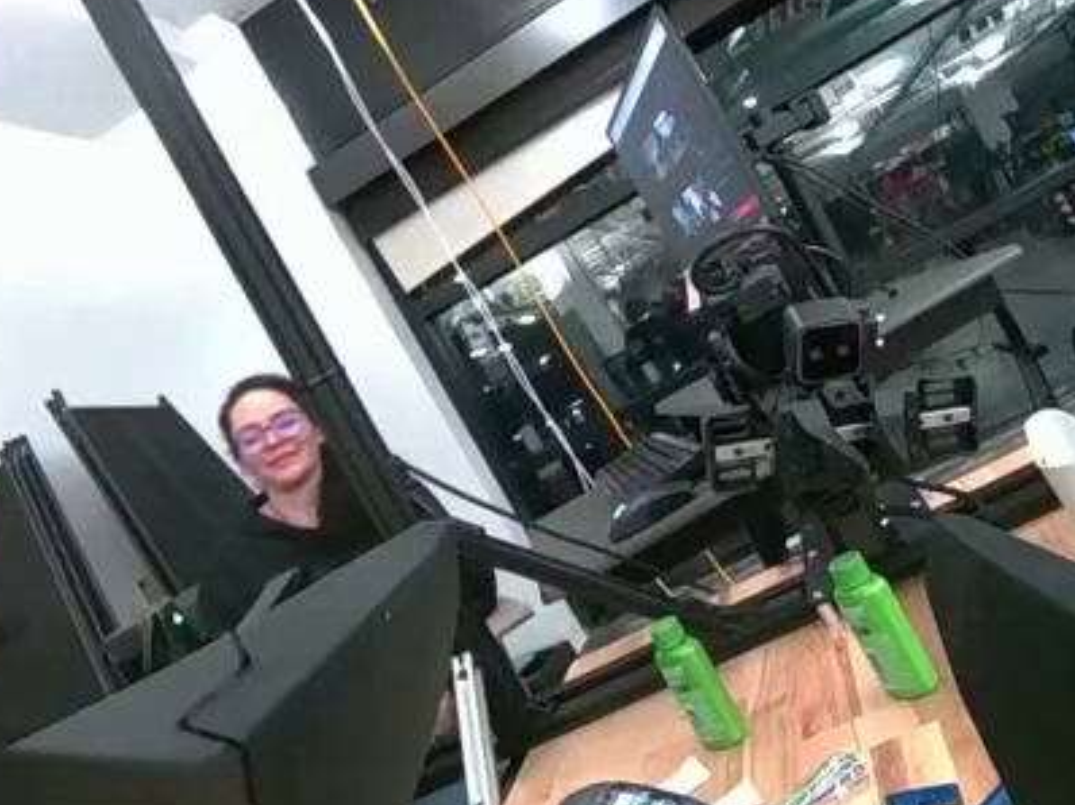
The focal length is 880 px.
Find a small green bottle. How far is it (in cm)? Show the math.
Position in the image: (682, 660)
Opposite edges: (659, 620), (731, 744)
Size in the image = sqrt((731 - 659)^2 + (744 - 620)^2) = 143 px
True size: about 10.0 cm
Distance from the camera = focal length * true size / size in the image = 880 * 10.0 / 143 = 61.5 cm
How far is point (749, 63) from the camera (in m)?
3.619
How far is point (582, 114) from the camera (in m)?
3.605
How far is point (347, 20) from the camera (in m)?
3.577
